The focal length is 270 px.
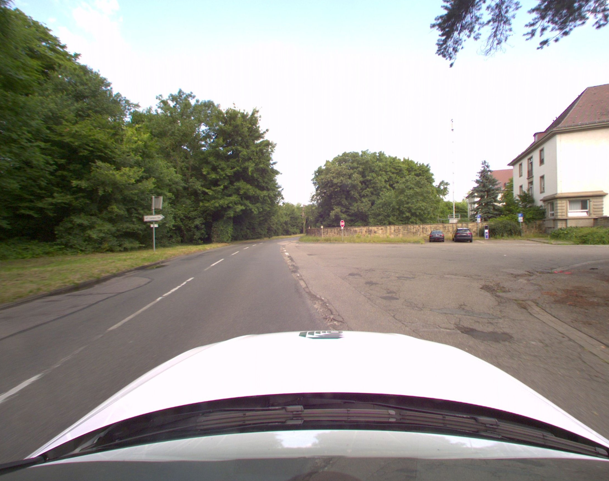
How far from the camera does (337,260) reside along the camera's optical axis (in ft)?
42.4

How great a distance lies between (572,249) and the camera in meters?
16.1

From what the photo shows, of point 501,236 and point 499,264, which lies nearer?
point 499,264

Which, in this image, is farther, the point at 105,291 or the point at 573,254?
the point at 573,254

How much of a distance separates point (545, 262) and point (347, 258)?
9208mm

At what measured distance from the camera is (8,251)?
1806 centimetres

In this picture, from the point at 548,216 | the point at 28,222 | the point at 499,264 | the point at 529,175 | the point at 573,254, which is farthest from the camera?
the point at 529,175

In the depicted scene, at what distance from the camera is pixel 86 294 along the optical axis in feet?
24.8

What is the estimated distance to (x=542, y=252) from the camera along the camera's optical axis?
49.1ft

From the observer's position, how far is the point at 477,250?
17.1 m

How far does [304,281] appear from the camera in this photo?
794 cm

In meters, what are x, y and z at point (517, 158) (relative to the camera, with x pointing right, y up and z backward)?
(34.05, 12.81, -40.53)

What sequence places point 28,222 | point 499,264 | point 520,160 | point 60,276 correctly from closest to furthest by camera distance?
point 60,276
point 499,264
point 28,222
point 520,160

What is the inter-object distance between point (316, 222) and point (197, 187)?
40569mm

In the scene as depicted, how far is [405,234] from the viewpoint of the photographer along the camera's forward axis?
39061mm

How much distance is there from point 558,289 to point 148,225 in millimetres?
25427

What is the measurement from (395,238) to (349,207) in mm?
26164

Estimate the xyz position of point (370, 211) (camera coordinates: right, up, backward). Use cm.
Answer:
(1449, 628, -5692)

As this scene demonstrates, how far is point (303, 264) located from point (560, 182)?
3433 centimetres

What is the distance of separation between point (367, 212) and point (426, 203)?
467 inches

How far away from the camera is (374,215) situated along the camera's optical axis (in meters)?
57.8

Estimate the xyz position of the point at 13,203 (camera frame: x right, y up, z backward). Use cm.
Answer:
(-2198, 284, -2137)

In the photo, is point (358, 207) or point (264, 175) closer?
point (264, 175)
